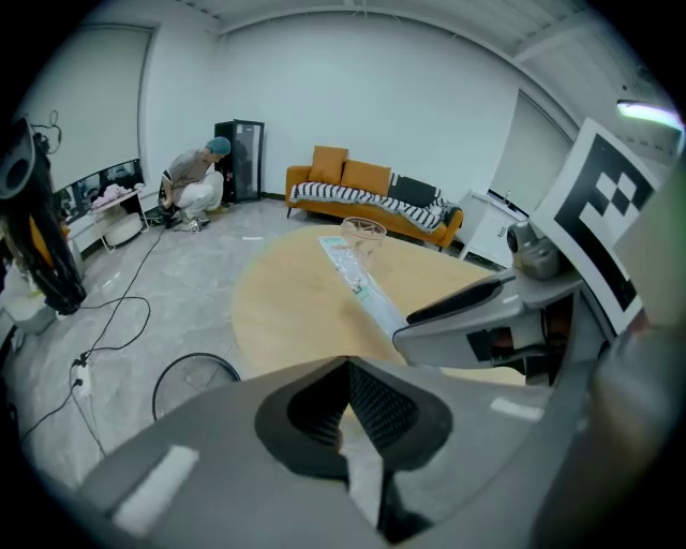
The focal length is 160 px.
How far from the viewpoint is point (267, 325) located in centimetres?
20.6

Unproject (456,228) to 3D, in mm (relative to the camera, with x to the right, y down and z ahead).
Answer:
(1023, -451, 1322)

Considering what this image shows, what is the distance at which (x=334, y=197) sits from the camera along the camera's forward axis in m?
1.351

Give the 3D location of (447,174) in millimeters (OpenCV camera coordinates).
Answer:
(1193, -1222, 1553)

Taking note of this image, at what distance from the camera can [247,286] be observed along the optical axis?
0.250 meters

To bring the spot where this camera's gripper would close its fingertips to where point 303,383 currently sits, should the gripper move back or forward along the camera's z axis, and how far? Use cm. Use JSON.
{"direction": "back", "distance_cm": 3.9}

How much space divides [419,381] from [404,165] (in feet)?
7.011

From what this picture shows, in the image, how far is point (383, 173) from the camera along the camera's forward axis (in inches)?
62.18

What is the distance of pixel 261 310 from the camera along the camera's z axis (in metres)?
0.222

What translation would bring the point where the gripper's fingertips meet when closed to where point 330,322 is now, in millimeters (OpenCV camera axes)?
(-32, 14, 123)

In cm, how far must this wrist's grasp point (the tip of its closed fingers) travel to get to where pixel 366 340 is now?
11.8

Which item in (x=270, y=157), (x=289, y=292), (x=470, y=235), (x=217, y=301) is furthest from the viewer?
(x=270, y=157)

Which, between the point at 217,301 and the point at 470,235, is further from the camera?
the point at 470,235

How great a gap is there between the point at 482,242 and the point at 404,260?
5.853 feet

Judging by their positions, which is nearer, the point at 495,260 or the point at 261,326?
the point at 261,326

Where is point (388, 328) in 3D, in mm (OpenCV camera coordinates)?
(41, 51, 152)

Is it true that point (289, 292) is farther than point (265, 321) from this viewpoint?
Yes

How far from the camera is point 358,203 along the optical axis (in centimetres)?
135.2

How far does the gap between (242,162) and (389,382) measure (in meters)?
2.508

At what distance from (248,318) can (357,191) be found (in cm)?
159.7

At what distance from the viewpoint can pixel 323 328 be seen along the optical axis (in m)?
0.223

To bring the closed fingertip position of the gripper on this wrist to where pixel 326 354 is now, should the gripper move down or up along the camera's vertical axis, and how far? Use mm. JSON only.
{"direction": "down", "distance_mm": 45}

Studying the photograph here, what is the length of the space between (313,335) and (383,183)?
1828 millimetres

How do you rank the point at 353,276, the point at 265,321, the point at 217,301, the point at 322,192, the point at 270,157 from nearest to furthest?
the point at 353,276 < the point at 265,321 < the point at 217,301 < the point at 322,192 < the point at 270,157

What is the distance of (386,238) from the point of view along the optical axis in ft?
1.653

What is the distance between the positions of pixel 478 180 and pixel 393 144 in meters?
1.136

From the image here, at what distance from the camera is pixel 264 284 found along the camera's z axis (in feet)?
0.858
